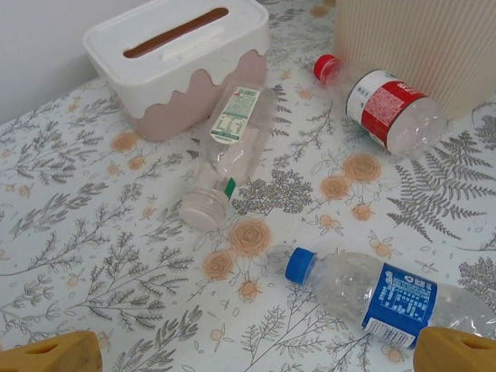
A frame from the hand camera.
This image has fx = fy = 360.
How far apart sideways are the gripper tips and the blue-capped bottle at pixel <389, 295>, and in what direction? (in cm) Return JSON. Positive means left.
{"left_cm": -10.0}
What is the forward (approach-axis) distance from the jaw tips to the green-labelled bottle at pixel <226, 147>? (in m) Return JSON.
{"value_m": 0.267}
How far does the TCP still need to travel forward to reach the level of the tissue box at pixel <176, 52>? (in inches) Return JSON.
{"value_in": 13.2}
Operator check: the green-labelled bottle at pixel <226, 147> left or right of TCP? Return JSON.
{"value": "left"}
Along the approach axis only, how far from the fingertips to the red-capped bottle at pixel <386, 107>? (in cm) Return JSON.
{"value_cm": 29.2}
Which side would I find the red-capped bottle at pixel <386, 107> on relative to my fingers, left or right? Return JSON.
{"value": "right"}
